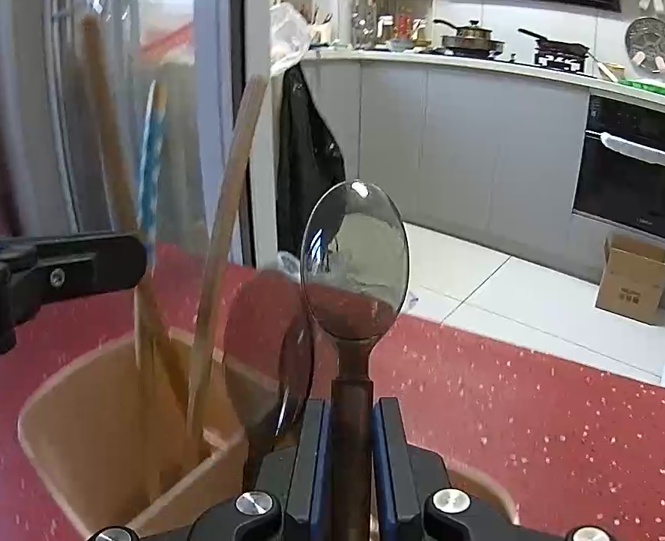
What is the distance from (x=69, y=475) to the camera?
131mm

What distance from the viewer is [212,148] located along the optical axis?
52.6 cm

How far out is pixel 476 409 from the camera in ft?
1.039

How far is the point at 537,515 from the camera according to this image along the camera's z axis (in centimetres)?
22.8

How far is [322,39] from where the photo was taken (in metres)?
2.109

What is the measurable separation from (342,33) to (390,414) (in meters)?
2.404

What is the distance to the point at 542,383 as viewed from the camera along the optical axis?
339 mm

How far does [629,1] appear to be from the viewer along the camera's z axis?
58.36 inches

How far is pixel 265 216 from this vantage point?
580mm

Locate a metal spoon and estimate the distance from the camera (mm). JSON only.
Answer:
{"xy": [357, 255], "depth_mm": 132}

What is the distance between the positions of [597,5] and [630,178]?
2.948ft

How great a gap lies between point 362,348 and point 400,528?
0.061m

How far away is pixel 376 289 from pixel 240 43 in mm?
437

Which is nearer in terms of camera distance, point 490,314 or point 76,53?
point 76,53

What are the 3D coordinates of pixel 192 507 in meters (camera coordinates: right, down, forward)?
(-0.044, 0.072, 0.124)

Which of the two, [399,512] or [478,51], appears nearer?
[399,512]

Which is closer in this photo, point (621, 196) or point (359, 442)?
point (359, 442)

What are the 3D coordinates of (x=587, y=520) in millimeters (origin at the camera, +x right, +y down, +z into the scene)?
(154, 149, 218)
